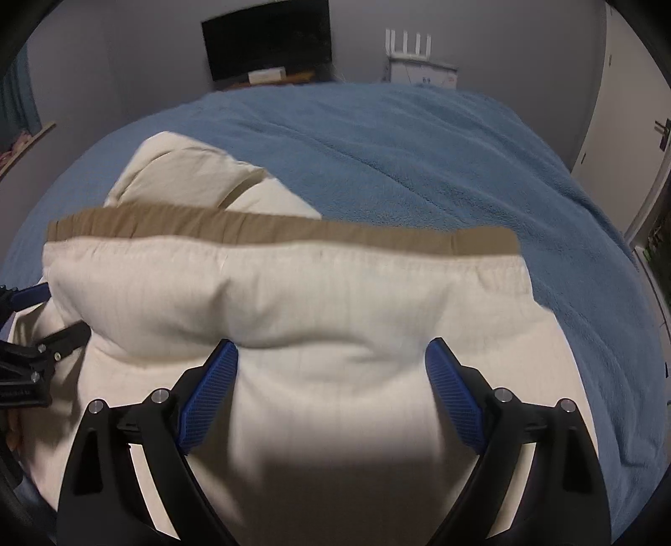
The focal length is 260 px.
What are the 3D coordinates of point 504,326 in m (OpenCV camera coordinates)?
(0.097, 0.029, 0.125)

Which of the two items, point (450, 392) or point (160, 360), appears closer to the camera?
point (450, 392)

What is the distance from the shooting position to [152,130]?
0.515 m

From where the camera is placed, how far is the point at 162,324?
10.6 cm

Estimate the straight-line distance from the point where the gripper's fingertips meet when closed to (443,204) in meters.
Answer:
0.207

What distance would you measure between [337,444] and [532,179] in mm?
389

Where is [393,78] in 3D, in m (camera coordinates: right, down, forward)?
(0.305, -1.044, 1.070)

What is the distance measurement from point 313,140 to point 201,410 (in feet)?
1.225

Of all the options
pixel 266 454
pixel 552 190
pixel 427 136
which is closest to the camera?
pixel 266 454

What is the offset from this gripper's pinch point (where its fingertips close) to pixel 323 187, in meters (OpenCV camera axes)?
(-0.015, -0.134, 0.148)

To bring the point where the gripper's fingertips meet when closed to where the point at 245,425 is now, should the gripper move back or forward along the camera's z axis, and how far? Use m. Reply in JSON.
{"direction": "back", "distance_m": 0.034}

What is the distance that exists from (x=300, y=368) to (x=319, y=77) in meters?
1.594

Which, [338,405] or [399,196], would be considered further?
[399,196]

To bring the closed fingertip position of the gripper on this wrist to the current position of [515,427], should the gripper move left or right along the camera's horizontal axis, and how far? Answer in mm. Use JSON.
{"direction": "right", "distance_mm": 49}

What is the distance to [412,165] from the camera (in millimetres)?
301

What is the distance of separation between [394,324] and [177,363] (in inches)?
4.32

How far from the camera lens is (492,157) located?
30.7 cm

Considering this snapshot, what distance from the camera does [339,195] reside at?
0.877 feet

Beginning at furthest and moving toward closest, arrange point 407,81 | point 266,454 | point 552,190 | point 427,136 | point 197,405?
1. point 407,81
2. point 427,136
3. point 552,190
4. point 266,454
5. point 197,405

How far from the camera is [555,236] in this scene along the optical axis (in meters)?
0.219

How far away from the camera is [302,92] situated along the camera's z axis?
0.548 metres

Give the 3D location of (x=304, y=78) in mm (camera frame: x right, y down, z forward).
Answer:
(-153, -970, 1012)

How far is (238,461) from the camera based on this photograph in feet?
0.285

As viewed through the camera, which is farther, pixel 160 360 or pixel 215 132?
pixel 215 132

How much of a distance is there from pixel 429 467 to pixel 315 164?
0.322 meters

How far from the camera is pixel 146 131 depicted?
20.46 inches

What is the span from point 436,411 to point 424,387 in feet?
0.043
